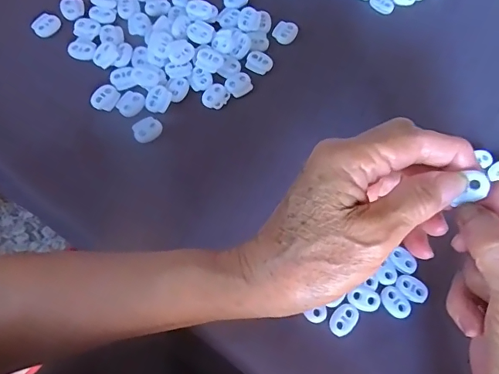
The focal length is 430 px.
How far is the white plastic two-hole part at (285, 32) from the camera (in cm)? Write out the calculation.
Edge pixels: (292, 22), (279, 43)
True size ≈ 2.2 cm
Apparent size = sqrt((292 - 279)^2 + (43 - 22)^2) = 25 px
Distance = focal length * true size / apparent size = 430 * 2.2 / 25 = 37.8 cm
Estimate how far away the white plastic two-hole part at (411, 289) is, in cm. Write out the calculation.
Edge pixels: (399, 276), (424, 301)
True size ≈ 2.5 cm
Apparent size = sqrt((424 - 399)^2 + (301 - 276)^2) = 35 px
Distance = focal length * true size / apparent size = 430 * 2.5 / 35 = 30.7 cm
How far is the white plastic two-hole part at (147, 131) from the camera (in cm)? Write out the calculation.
Edge pixels: (133, 136), (161, 123)
True size ≈ 2.4 cm
Apparent size = sqrt((161 - 133)^2 + (136 - 123)^2) = 31 px
Distance = focal length * true size / apparent size = 430 * 2.4 / 31 = 33.3 cm
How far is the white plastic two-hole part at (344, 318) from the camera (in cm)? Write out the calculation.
Edge pixels: (353, 306), (333, 334)
True size ≈ 2.3 cm
Apparent size = sqrt((353 - 333)^2 + (334 - 306)^2) = 34 px
Distance = focal length * true size / apparent size = 430 * 2.3 / 34 = 29.1 cm
